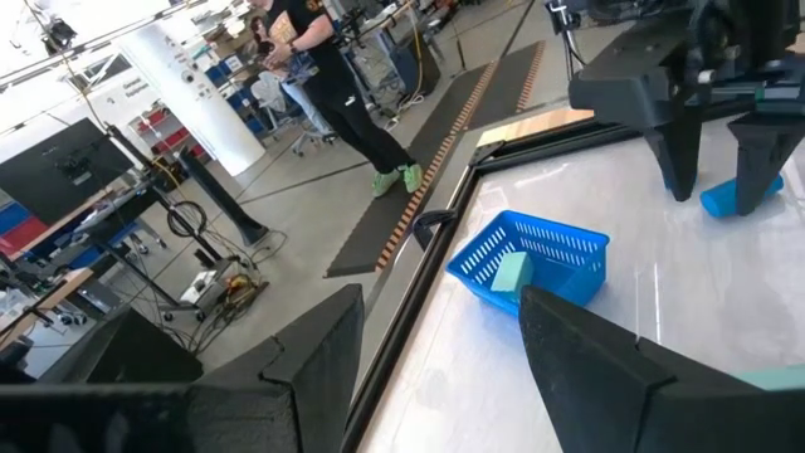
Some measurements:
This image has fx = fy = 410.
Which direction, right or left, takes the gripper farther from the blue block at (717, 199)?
Left
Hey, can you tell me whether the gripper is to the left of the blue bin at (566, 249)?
Yes
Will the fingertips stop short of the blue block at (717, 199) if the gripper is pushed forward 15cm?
Yes
